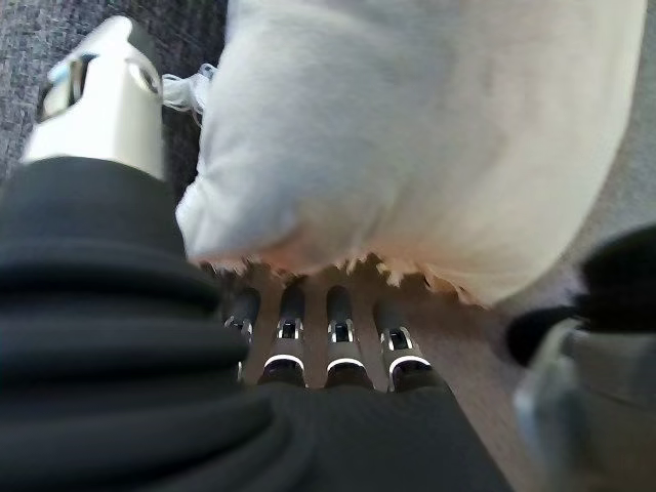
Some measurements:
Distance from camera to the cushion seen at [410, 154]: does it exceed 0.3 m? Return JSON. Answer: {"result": false}
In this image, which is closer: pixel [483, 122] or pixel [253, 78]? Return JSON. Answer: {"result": "pixel [253, 78]"}
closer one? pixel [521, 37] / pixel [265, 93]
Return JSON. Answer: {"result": "pixel [265, 93]"}
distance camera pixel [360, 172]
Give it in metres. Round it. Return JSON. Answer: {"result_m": 0.14}
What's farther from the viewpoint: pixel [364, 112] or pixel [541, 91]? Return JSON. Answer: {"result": "pixel [541, 91]"}
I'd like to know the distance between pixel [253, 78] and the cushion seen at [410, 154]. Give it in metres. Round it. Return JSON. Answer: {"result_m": 0.08}
